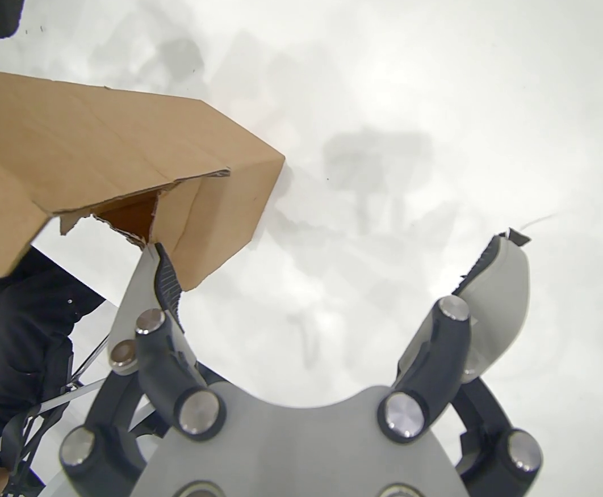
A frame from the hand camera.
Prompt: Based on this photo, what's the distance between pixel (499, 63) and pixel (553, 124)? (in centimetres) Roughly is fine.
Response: 5

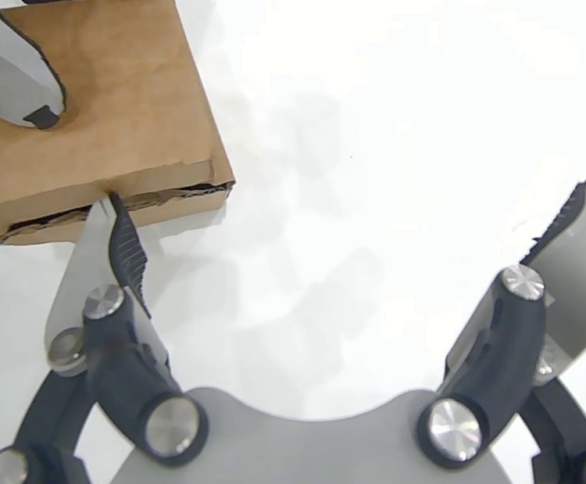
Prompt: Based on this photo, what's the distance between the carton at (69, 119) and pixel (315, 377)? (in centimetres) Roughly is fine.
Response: 19

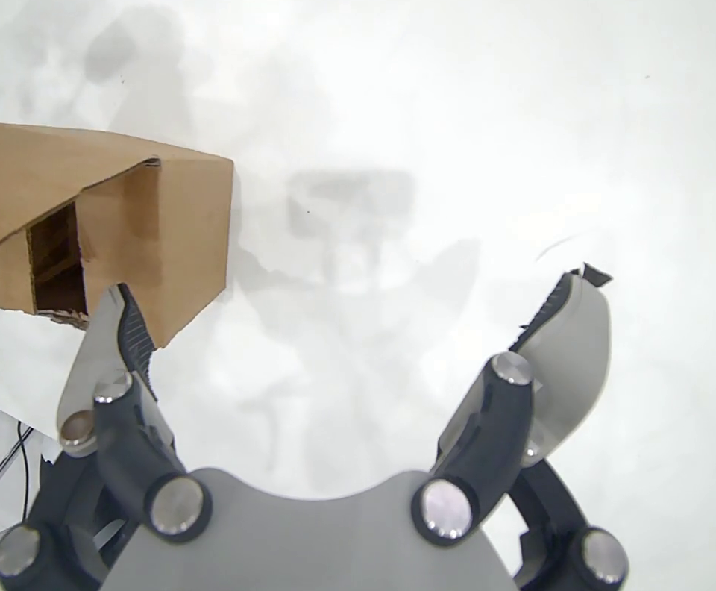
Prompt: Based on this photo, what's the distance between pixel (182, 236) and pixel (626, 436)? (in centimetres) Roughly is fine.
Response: 31

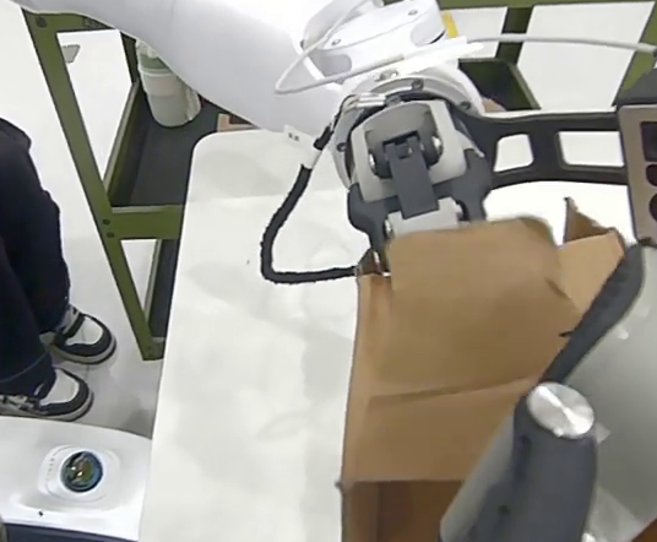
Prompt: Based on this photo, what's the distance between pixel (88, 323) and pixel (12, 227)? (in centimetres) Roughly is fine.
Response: 32

